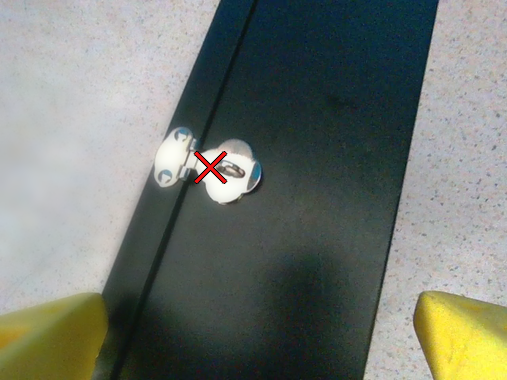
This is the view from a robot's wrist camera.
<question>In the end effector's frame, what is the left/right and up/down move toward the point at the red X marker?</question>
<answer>0.017 meters left / 0.033 meters up</answer>
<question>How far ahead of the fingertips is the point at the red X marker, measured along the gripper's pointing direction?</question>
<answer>0.031 meters</answer>
